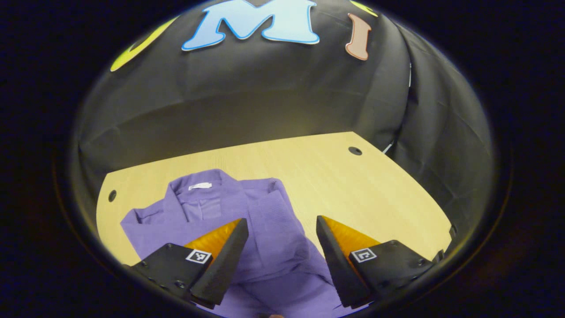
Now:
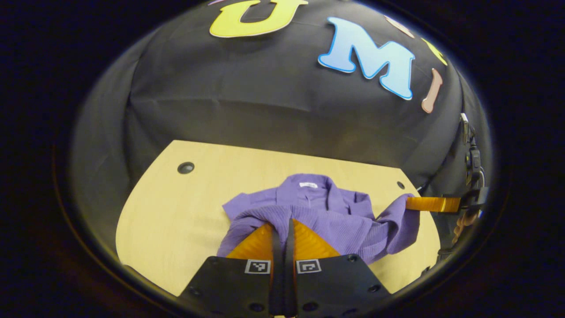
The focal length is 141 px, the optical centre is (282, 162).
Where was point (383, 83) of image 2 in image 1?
[268, 35]
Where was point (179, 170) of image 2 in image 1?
[109, 199]
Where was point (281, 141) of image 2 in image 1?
[176, 145]
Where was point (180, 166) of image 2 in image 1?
[109, 196]
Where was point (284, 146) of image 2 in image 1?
[182, 148]
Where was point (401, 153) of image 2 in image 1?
[345, 112]
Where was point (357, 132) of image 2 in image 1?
[257, 103]
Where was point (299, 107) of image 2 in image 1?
[174, 102]
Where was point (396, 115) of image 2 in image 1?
[309, 68]
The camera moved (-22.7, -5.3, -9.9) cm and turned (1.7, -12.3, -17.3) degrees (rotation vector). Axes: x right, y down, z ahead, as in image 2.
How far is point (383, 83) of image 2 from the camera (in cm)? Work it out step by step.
Match in image 1: (268, 35)
Lens distortion: too large to triangulate
Depth ~ 33.0 cm
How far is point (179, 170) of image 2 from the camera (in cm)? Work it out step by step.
Match in image 1: (109, 199)
Lens distortion: too large to triangulate
Depth ~ 38.4 cm
